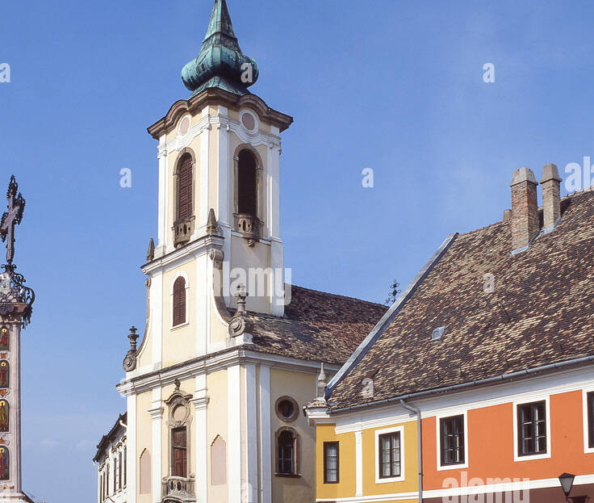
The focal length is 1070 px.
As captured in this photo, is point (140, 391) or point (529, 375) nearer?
point (529, 375)

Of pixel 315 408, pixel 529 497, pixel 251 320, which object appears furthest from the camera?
pixel 251 320

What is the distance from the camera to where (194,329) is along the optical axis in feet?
162

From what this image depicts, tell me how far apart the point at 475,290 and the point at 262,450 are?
1352 centimetres

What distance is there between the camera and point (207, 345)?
4813 cm

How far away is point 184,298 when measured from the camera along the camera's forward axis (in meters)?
50.5

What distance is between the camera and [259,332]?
47.3 meters

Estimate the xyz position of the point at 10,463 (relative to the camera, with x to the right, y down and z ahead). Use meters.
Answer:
(-4.40, 3.24, 16.03)

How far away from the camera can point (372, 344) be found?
3916 centimetres

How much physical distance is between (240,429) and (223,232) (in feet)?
32.0

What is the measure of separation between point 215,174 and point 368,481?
20090 millimetres

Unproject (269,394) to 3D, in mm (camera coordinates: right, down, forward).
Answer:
(-1178, 6236, 46250)

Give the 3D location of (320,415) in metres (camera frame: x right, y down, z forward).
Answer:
(0.80, 5.69, 36.78)

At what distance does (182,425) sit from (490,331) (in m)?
19.9

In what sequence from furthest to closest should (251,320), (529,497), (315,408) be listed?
(251,320)
(315,408)
(529,497)

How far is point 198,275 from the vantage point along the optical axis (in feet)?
163

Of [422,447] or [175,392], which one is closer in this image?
[422,447]

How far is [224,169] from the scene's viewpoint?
50725 millimetres

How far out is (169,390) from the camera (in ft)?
163

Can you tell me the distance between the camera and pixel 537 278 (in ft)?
111

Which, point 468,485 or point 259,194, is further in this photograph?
point 259,194

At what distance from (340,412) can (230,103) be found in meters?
20.5

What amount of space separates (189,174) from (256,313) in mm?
8327
